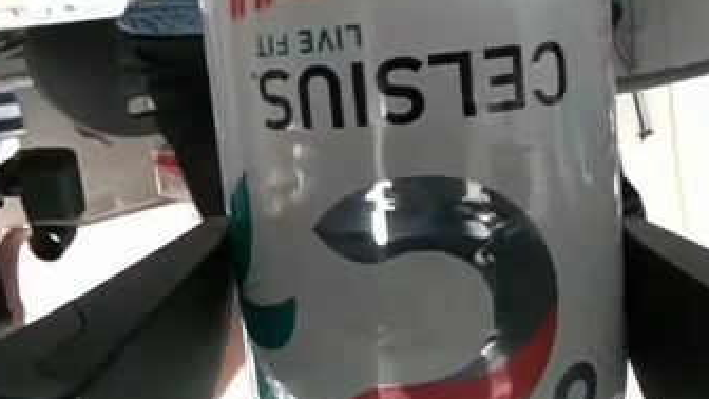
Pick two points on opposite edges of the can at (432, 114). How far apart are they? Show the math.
True span ≈ 5.0 cm
Endpoints: (221, 130), (612, 102)
Span in pixels = √((612 − 221)² + (130 − 102)²) = 392 px
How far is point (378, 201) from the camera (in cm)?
7.9
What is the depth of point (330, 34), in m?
0.077
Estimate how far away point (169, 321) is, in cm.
7.6
